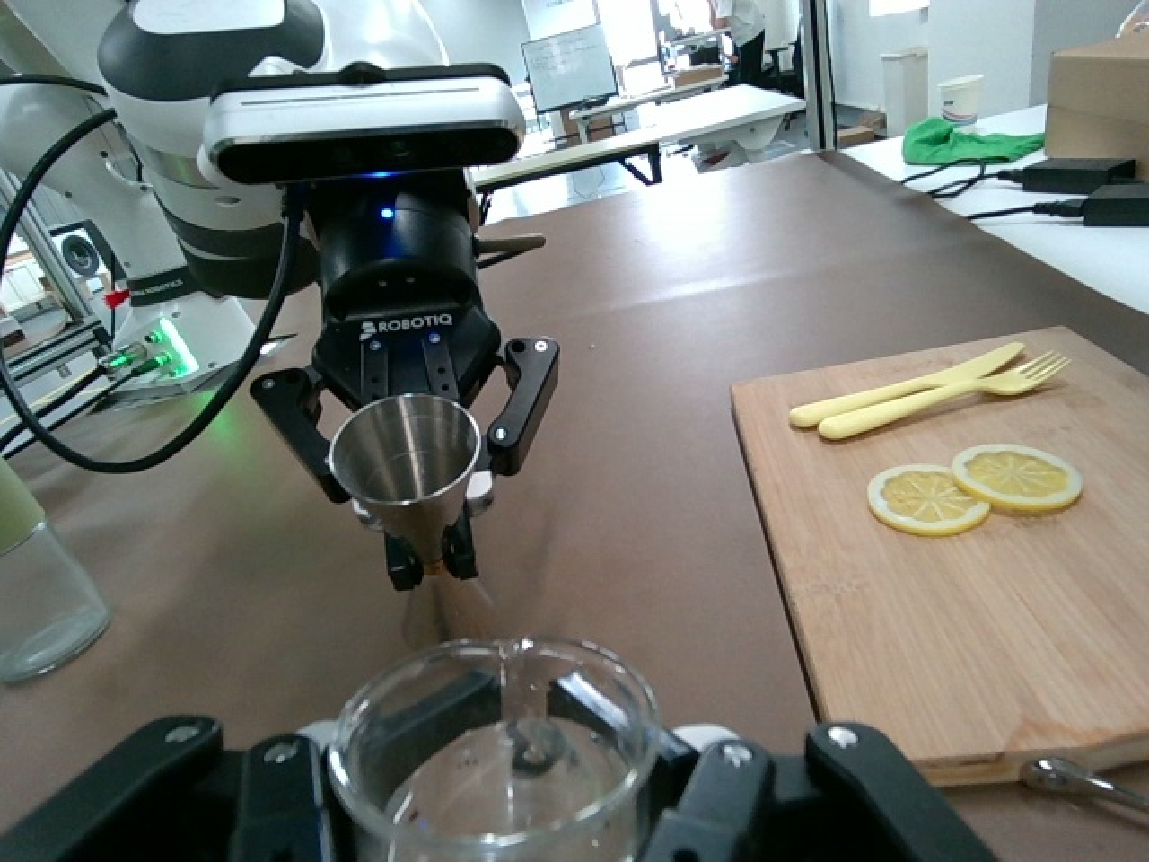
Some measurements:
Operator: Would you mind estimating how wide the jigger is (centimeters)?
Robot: The jigger has a width of 5 cm.
